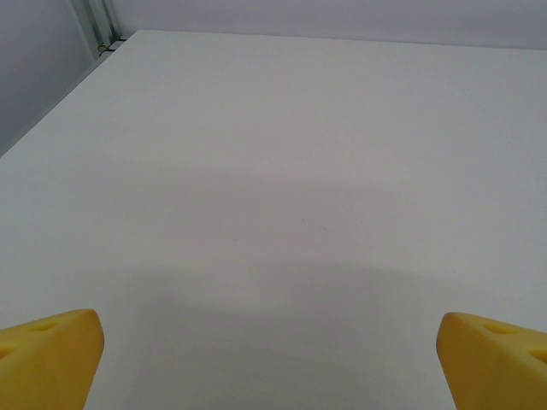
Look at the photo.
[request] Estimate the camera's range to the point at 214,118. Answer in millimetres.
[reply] 281 millimetres
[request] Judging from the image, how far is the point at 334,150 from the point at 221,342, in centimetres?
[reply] 15.8 centimetres
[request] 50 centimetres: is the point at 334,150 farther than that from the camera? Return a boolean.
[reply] False
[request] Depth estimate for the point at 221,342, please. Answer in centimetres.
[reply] 16.0 centimetres
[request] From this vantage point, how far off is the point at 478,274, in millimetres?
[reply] 183 millimetres
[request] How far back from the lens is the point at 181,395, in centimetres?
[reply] 14.5 centimetres
